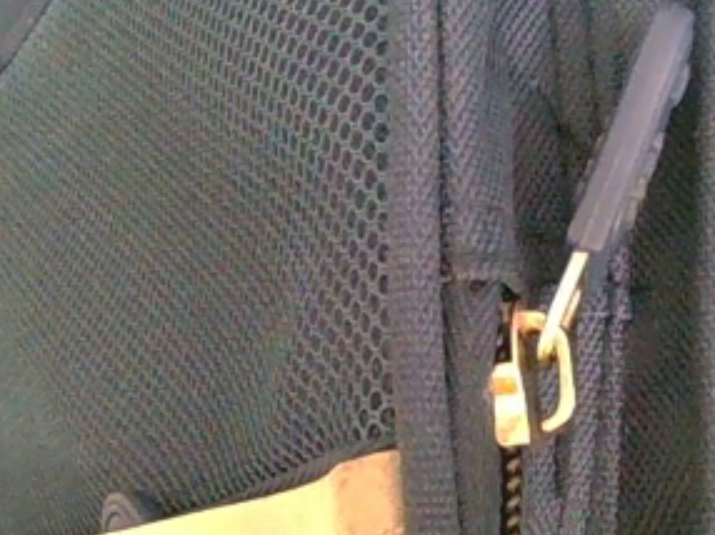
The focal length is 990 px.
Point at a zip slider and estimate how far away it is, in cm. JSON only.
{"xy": [631, 151], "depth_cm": 9.8}
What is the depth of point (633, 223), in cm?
9.9
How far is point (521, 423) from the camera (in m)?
0.093
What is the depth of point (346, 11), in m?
0.100
